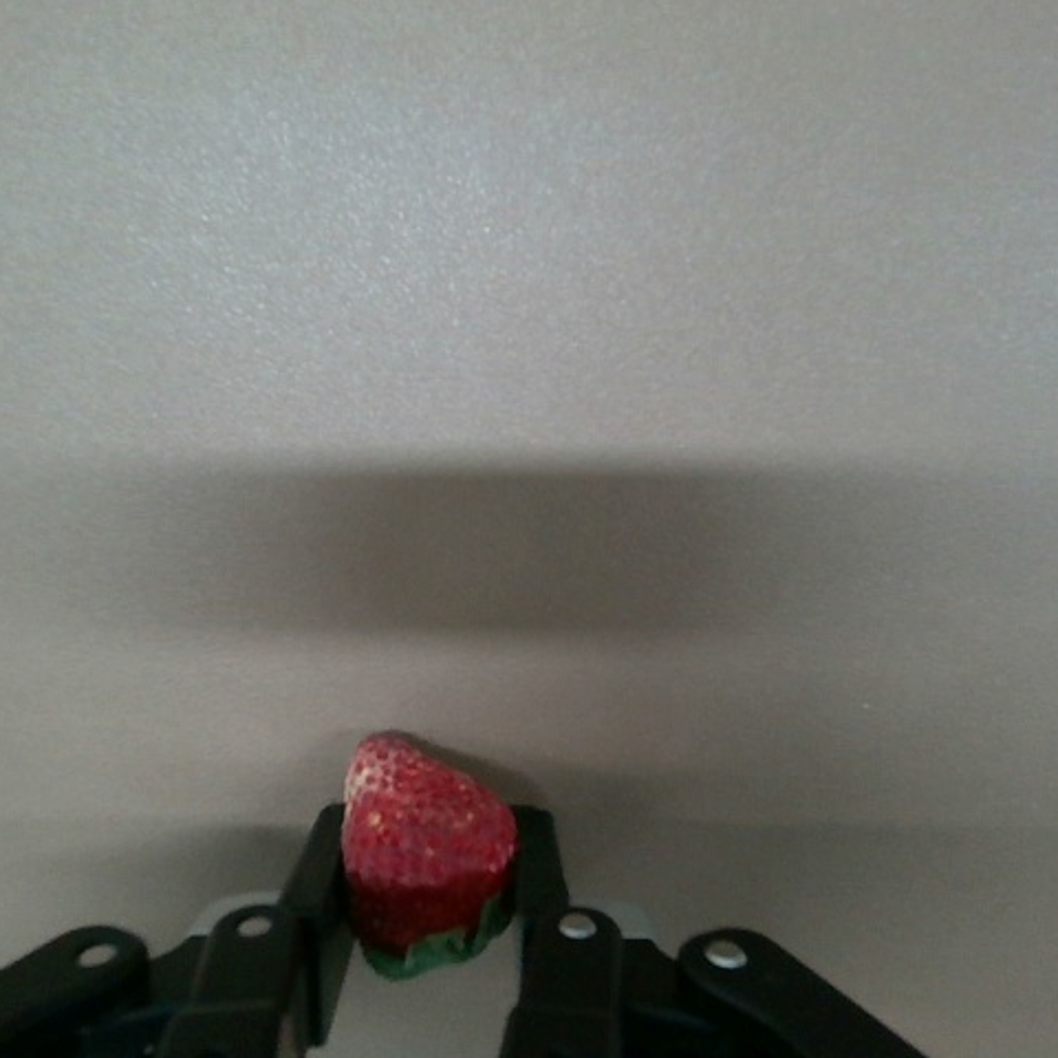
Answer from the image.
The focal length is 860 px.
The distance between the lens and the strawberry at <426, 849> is 13.2 centimetres.
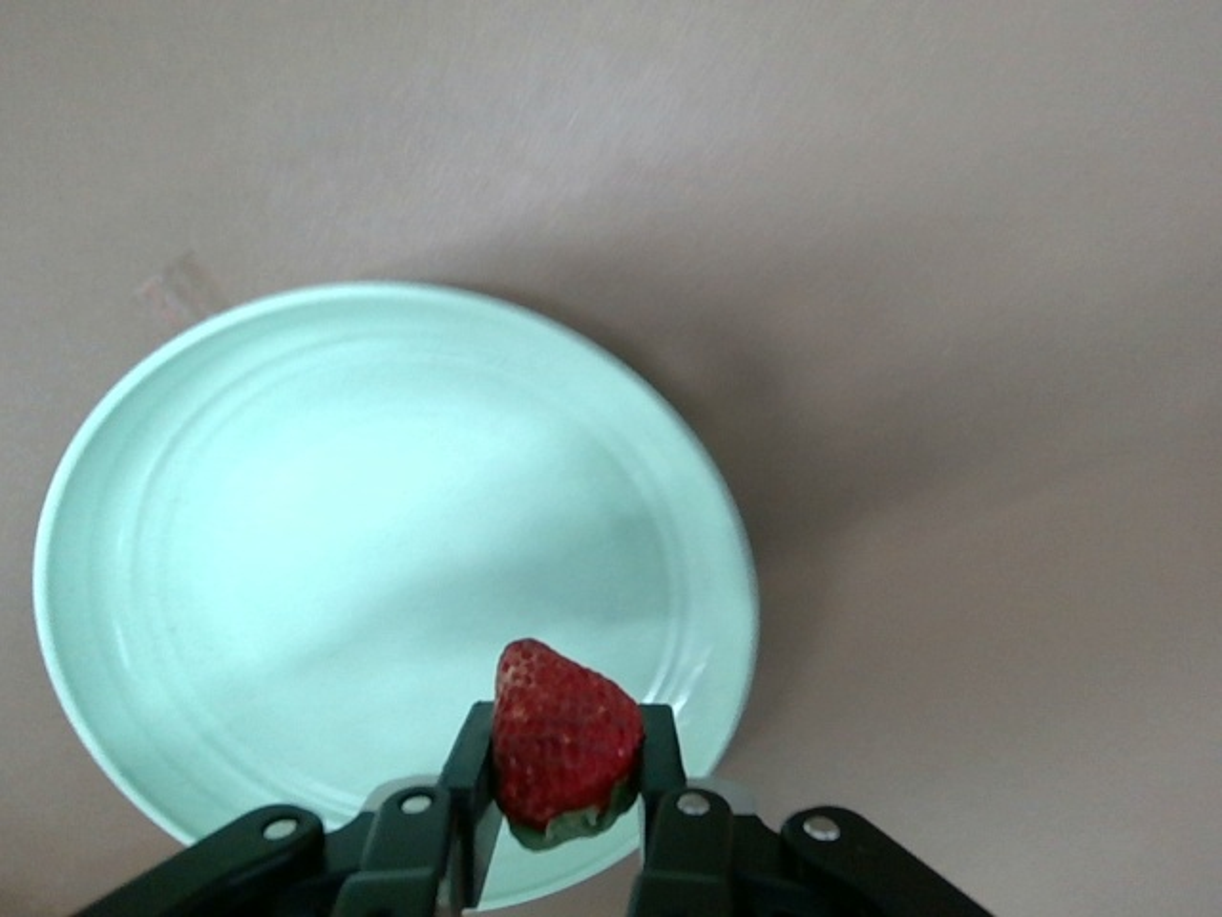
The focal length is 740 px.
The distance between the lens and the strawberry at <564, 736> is 13.3 centimetres.
